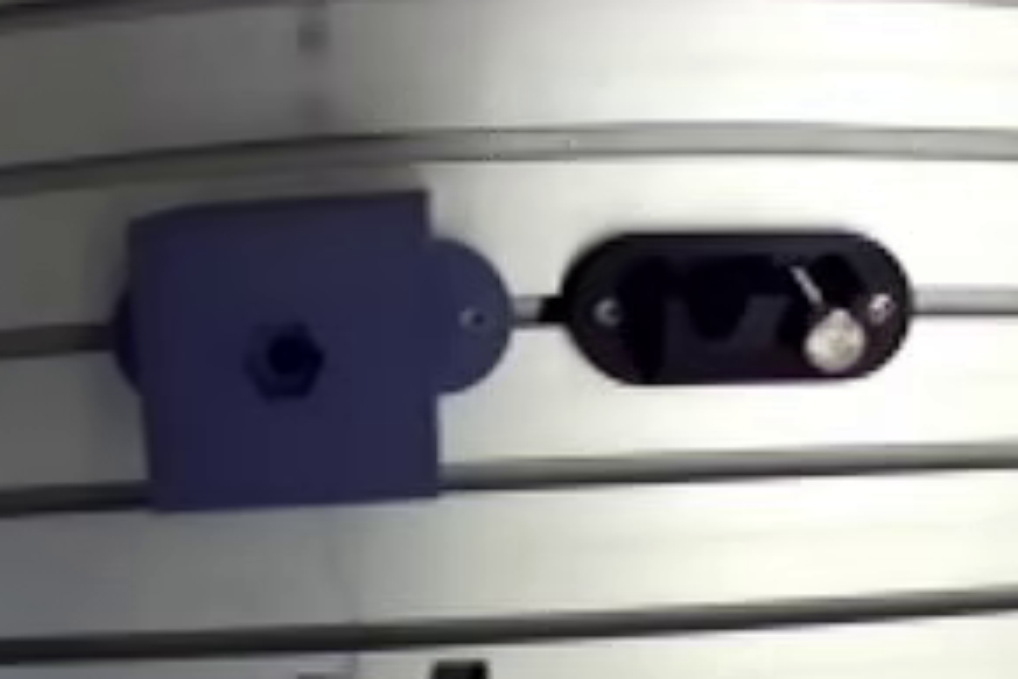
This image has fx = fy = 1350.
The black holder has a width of 4.5 centimeters.
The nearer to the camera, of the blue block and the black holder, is the blue block.
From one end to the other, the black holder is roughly 10.6 centimeters.
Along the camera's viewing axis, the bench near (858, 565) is 42.6 centimeters out.
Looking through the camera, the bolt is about 35.3 centimeters away.
